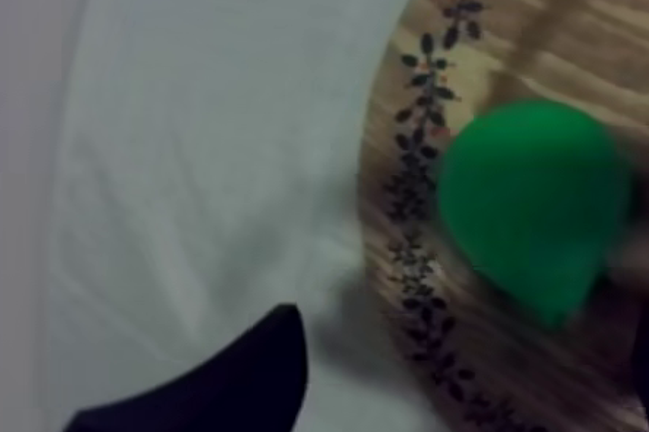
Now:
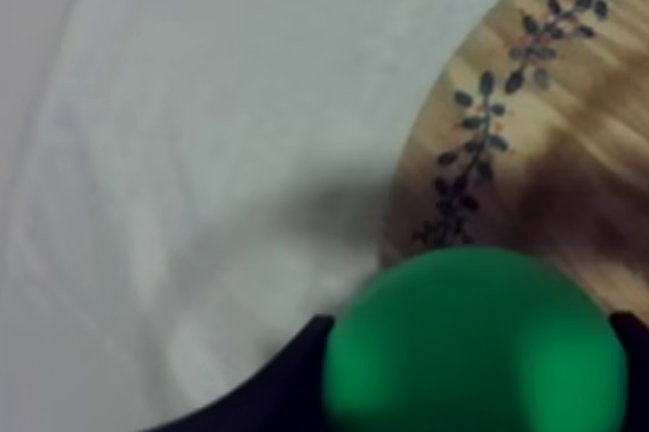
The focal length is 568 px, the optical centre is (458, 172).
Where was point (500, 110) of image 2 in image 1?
[442, 64]
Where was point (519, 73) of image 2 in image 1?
[454, 29]
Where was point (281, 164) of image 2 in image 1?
[266, 149]
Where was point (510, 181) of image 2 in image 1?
[461, 125]
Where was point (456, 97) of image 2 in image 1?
[403, 60]
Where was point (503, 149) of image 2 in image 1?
[450, 98]
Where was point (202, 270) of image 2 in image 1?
[214, 260]
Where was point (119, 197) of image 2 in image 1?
[134, 209]
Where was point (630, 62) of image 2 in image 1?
[552, 0]
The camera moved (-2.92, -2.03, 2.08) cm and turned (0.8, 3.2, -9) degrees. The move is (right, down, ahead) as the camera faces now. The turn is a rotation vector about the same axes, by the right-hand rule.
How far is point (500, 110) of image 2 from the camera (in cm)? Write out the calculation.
In image 1: (442, 64)
Lens distortion: small
Corrected for the turn = (442, 64) rotated by (-0.8, -3.2, 9) degrees = (427, 68)
Parallax in x = 427 - 500 = -73 px
Pixels from centre = 427 - 458 = -31 px
Depth = (focal length · move right - pixels from centre · move ahead) / parallax = (568 · (-2.92) - (-31) · 2.08) / (-73) = (-1658.56 - (-64.48)) / (-73) = -1594.08 / (-73) = 21.8 cm
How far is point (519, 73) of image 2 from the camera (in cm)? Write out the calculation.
In image 1: (454, 29)
Lens distortion: small
Corrected for the turn = (454, 29) rotated by (-0.8, -3.2, 9) degrees = (444, 36)
Parallax in x = 444 - 519 = -75 px
Pixels from centre = 444 - 458 = -14 px
Depth = (focal length · move right - pixels from centre · move ahead) / parallax = (568 · (-2.92) - (-14) · 2.08) / (-75) = (-1658.56 - (-29.12)) / (-75) = -1629.44 / (-75) = 21.7 cm
